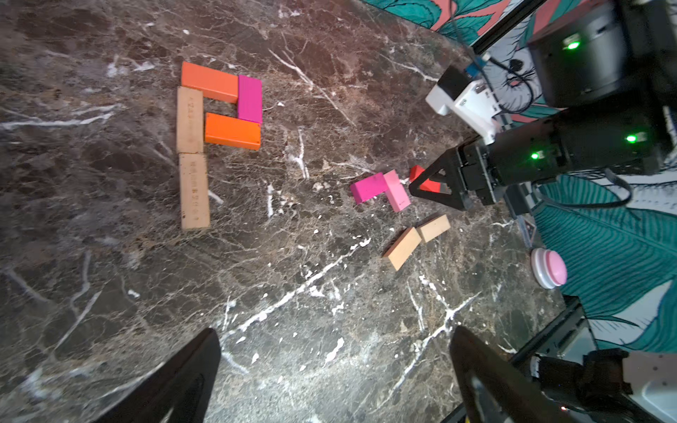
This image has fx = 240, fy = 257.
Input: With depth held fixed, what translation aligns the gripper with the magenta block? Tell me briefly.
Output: It needs 4.0 inches to the left and 2.5 inches up.
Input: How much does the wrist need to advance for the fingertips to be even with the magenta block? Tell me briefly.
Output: Roughly 10.3 inches.
